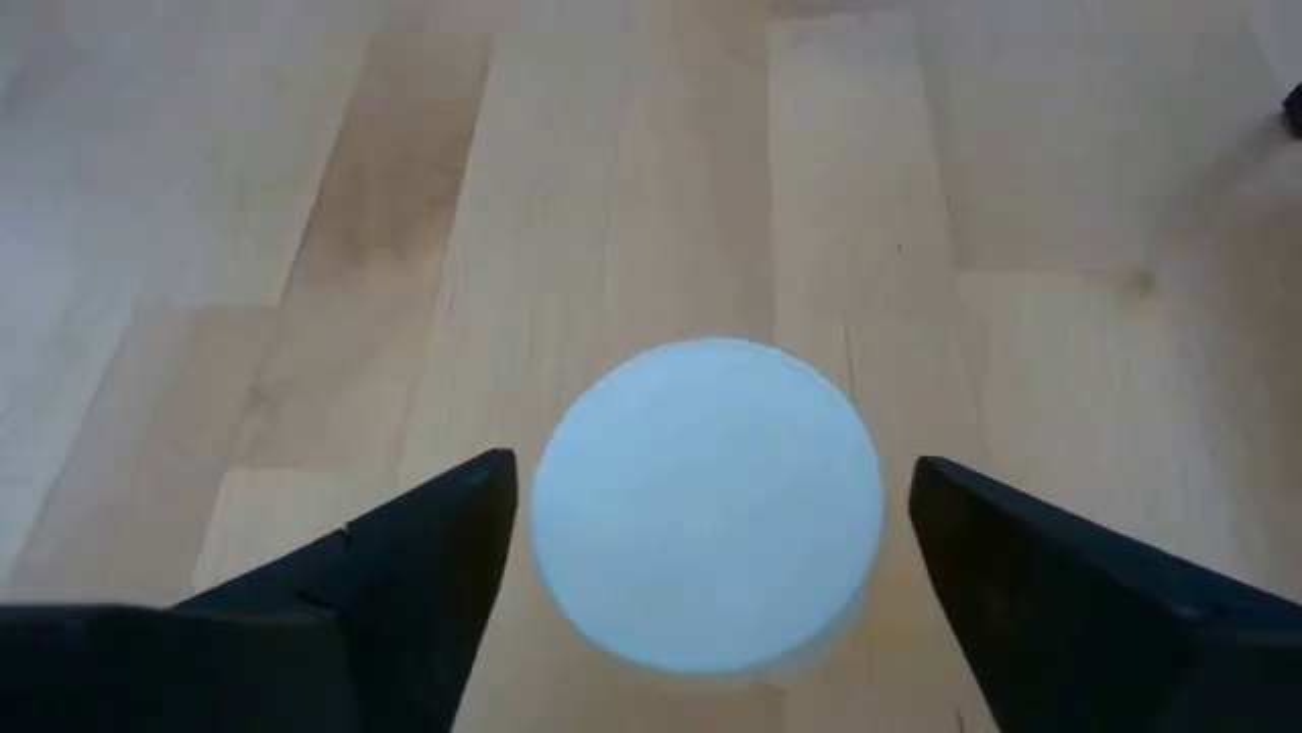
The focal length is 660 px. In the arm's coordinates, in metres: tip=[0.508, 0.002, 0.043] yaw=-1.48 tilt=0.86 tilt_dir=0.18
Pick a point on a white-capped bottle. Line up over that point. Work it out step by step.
White-capped bottle: at (711, 503)
Where the gripper would land: (717, 488)
Offset right in the picture ≈ 0.000 m
Offset up in the picture ≈ -0.012 m
Picture right, in the arm's axes = (cos(yaw), sin(yaw)) = (cos(-1.48), sin(-1.48)) = (0.091, -0.996)
Picture up, in the arm's axes = (-sin(yaw), cos(yaw)) = (0.996, 0.091)
Move = offset right × picture right + offset up × picture up = 0.000 × (0.091, -0.996) + (-0.012) × (0.996, 0.091) = (-0.012, -0.001) m
Target = tip + move = (0.508, 0.002) + (-0.012, -0.001) = (0.496, 0.001) m
Length of the move = √((-0.012)² + (-0.001)²) = 0.012 m
Lined up before moving (within 0.02 m)? 0.012 < 0.02, so yes
